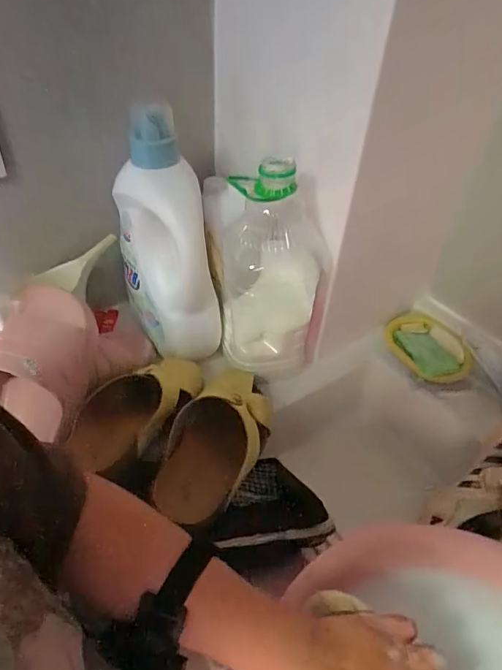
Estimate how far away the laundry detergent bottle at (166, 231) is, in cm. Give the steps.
Opposite edges: (141, 104), (182, 358)
Physical size ≈ 34.0 cm
Size in pixels = √((182 − 141)² + (358 − 104)²) = 257 px
Focal length ≈ 460 px
Depth = focal length × physical size ÷ size in pixels = 460 × 34.0 ÷ 257 = 60.9 cm
